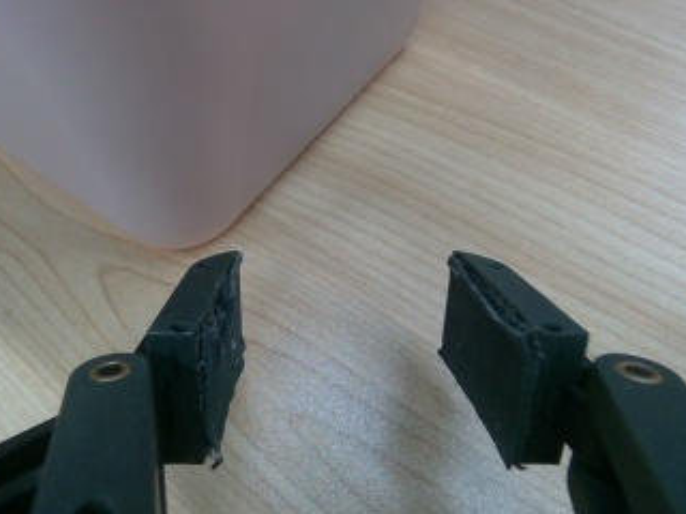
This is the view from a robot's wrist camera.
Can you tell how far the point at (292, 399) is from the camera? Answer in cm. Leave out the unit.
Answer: 11.5
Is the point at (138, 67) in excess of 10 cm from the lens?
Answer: No
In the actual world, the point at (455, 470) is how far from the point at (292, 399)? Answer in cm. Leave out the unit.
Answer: 4.1
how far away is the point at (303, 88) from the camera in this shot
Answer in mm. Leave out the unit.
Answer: 132
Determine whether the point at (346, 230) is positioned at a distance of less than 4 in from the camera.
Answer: No
